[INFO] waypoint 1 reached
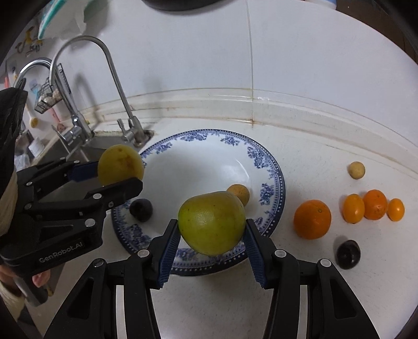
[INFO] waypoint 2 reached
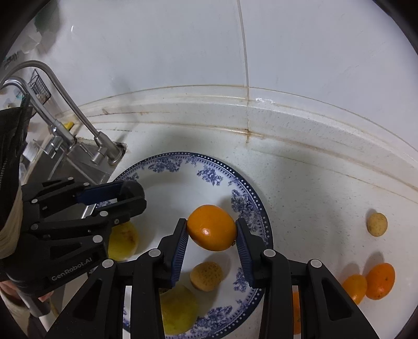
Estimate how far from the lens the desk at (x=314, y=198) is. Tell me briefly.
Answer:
About 14.7 cm from the camera.
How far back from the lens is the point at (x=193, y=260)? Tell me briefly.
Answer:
Depth: 13.5 cm.
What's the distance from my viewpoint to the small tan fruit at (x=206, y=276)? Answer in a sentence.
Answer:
The small tan fruit at (x=206, y=276) sits about 10.9 cm away.
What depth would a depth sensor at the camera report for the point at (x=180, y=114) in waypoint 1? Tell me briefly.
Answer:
Roughly 32.7 cm.
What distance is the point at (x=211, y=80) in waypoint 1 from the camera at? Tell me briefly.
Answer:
26.0 cm.
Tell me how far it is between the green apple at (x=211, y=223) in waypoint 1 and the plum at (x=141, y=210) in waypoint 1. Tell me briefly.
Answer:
About 10.4 cm apart.
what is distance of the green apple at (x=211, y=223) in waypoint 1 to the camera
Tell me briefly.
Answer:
9.2 cm or so.
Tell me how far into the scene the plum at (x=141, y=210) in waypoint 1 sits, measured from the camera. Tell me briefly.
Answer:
16.2 cm.
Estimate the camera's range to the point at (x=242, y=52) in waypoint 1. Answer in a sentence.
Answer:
The camera is 20.0 cm from the point at (x=242, y=52) in waypoint 1.
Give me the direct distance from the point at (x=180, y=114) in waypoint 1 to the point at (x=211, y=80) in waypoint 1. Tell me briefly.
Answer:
10.4 cm or so.
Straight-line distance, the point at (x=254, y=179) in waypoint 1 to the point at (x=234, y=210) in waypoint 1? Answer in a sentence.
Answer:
I get 9.9 cm.
